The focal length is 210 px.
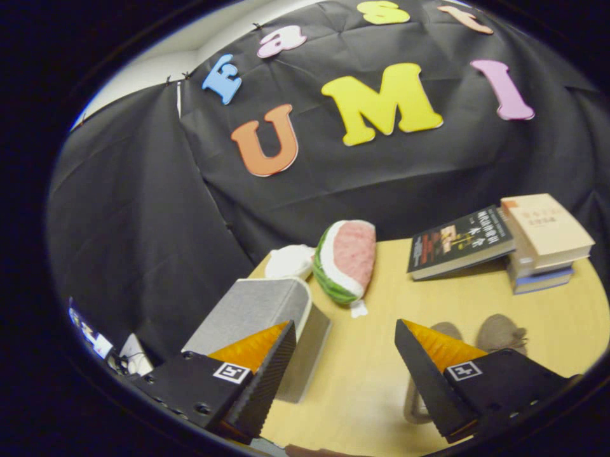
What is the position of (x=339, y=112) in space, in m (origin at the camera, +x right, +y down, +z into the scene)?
(0.097, -0.477, 0.616)

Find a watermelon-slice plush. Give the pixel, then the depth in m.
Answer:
[345,260], 0.460 m

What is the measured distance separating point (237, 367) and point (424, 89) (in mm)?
797

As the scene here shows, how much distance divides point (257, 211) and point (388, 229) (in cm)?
62.8

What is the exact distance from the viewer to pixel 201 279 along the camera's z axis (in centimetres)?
99.7

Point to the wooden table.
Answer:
[370, 362]

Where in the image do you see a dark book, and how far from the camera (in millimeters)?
(460, 241), 365 millimeters

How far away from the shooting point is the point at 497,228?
0.964 feet

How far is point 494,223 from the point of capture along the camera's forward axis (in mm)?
312

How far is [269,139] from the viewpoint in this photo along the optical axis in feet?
2.65

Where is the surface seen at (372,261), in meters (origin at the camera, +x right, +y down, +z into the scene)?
(0.172, 0.098, 0.503)

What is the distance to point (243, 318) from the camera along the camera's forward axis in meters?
0.33

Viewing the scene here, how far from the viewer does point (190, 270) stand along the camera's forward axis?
3.157 feet

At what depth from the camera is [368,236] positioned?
550 millimetres

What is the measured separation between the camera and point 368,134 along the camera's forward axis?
24.01 inches

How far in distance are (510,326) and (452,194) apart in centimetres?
55.3

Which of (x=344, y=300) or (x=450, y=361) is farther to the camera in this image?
(x=344, y=300)

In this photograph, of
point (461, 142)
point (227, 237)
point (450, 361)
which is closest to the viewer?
point (450, 361)

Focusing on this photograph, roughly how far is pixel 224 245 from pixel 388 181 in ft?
3.11

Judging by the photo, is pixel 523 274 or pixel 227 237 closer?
pixel 523 274
